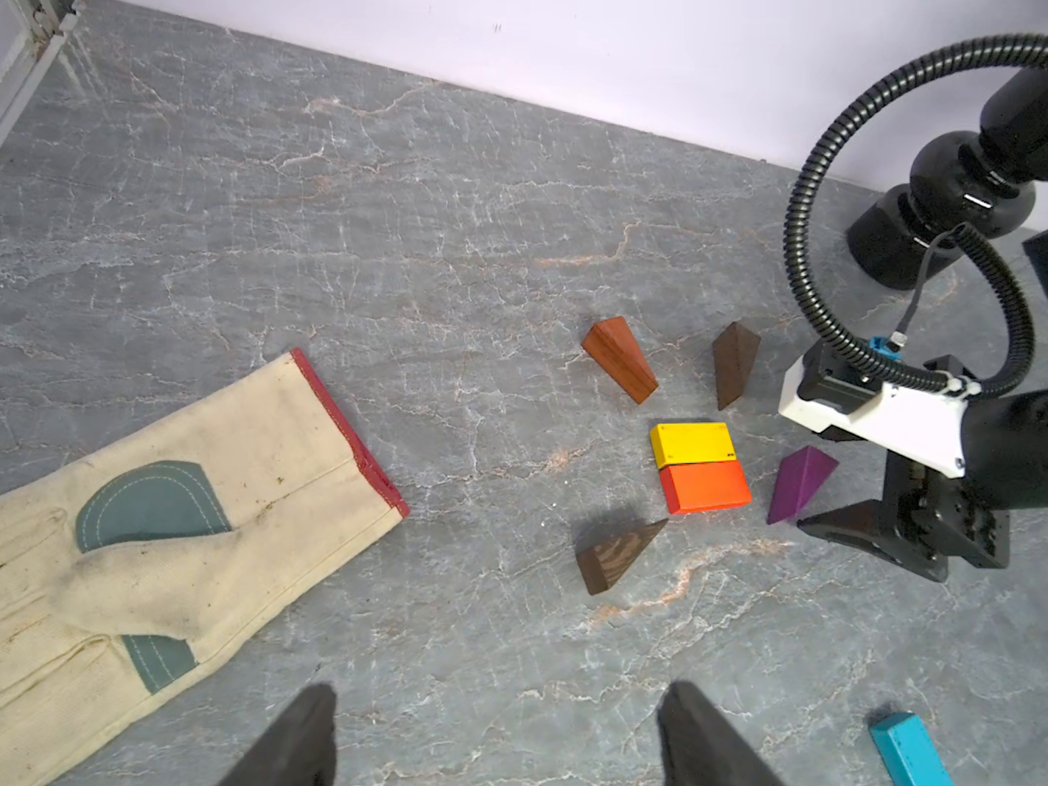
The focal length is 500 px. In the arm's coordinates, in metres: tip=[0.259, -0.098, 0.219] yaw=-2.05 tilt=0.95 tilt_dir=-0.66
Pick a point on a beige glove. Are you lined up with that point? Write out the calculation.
Beige glove: pixel (119, 577)
Where the gripper would land, going straight down: (400, 700)
Error right in the picture ≈ -0.144 m
Error up in the picture ≈ 0.052 m
Picture right, in the arm's axes = (cos(yaw), sin(yaw)) = (cos(-2.05), sin(-2.05)) = (-0.461, -0.887)
Picture up, in the arm's axes = (-sin(yaw), cos(yaw)) = (0.887, -0.461)
Move = error right × picture right + error up × picture up = -0.144 × (-0.461, -0.887) + 0.052 × (0.887, -0.461) = (0.113, 0.104) m
New position = tip + move = (0.259, -0.098) + (0.113, 0.104) = (0.372, 0.006) m
Distance to move = √(0.113² + 0.104²) = 0.154 m
Lined up (within 0.02 m)? 0.154 ≥ 0.02, so no
